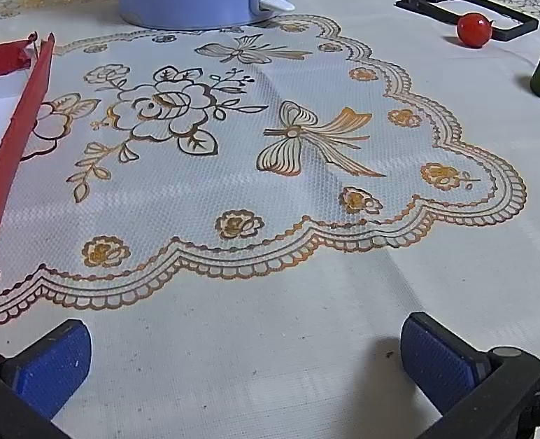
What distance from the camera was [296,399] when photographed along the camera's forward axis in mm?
141

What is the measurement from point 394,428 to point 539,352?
2.29 inches

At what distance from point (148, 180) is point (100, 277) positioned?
0.196 feet

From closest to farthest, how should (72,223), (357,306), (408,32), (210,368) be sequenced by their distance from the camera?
1. (210,368)
2. (357,306)
3. (72,223)
4. (408,32)

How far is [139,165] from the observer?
0.23 m

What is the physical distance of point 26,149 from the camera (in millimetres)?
243

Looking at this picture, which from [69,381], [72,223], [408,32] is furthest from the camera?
[408,32]

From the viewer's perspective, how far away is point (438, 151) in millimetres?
245

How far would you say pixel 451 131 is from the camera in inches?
10.19

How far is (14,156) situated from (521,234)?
0.696 ft

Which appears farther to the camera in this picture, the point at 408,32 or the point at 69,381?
the point at 408,32

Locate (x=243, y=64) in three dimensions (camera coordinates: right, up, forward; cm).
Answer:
(-1.7, 9.7, 31.9)

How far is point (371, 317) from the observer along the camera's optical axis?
0.17 m

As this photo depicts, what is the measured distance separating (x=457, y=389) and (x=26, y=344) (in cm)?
12.8

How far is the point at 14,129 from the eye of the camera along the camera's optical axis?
19.7 centimetres

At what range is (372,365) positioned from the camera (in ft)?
0.49

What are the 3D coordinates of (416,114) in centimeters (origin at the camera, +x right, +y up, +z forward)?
(8.0, 5.6, 27.3)

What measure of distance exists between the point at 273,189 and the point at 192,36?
0.655 ft

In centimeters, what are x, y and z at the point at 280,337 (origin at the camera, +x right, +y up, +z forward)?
(0.3, -3.6, 15.9)

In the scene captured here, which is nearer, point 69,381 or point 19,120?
point 69,381

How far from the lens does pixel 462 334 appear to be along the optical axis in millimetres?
158

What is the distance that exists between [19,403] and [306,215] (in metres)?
0.15

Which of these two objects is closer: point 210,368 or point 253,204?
point 210,368
